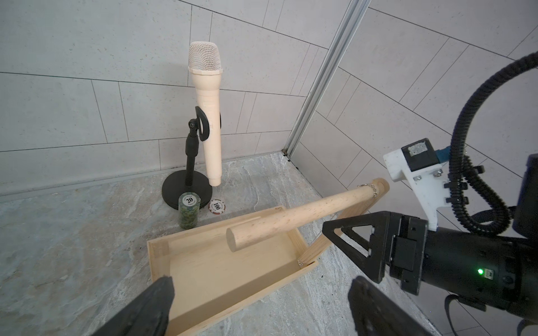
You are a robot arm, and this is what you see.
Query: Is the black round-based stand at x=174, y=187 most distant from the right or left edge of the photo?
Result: Right.
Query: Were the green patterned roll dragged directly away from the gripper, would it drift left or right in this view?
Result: Left.
